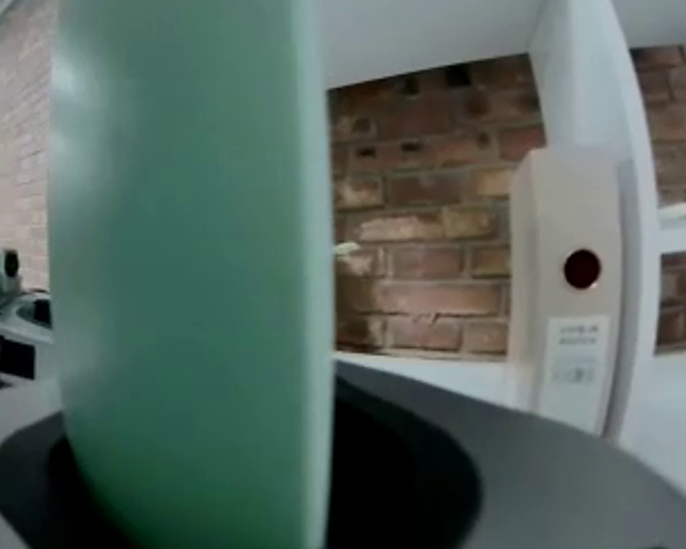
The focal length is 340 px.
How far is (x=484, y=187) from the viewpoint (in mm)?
527

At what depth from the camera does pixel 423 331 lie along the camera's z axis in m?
0.584

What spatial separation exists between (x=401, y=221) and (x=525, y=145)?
227 mm

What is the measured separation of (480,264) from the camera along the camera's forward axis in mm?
546

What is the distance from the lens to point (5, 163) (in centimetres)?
102.3

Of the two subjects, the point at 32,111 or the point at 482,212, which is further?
the point at 32,111

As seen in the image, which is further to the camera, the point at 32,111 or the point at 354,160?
the point at 32,111

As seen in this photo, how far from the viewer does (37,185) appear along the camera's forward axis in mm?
941

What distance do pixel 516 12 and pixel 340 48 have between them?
0.714 ft

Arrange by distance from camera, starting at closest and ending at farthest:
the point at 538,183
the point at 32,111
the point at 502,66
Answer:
1. the point at 538,183
2. the point at 502,66
3. the point at 32,111

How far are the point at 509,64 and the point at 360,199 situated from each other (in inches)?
13.03

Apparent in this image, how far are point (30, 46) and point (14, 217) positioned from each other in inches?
34.34

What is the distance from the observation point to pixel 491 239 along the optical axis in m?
0.537

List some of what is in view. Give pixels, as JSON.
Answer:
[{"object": "folder", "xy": [185, 172]}]

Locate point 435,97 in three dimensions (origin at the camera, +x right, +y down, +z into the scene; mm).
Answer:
(165, -278, 524)

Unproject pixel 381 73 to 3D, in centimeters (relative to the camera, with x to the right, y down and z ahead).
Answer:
(7.2, -29.3, 46.2)

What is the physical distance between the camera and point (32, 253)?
3.227 ft

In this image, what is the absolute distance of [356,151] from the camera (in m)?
0.575
